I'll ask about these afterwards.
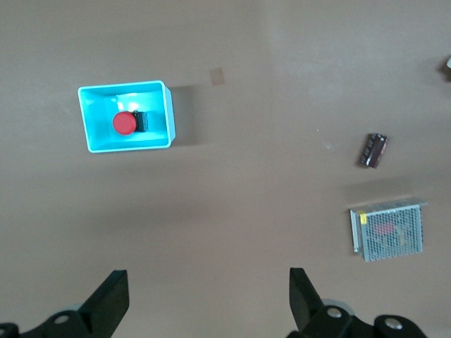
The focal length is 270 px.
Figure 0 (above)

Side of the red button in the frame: left.
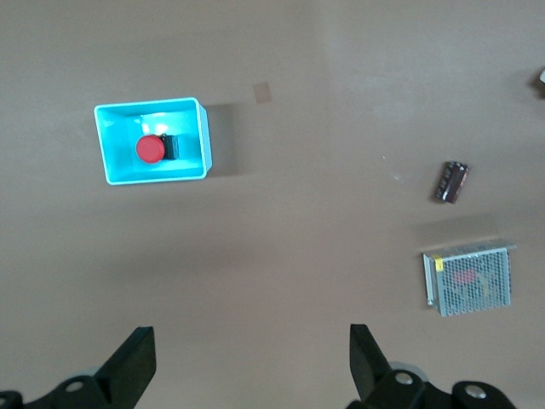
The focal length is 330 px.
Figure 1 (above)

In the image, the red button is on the left.
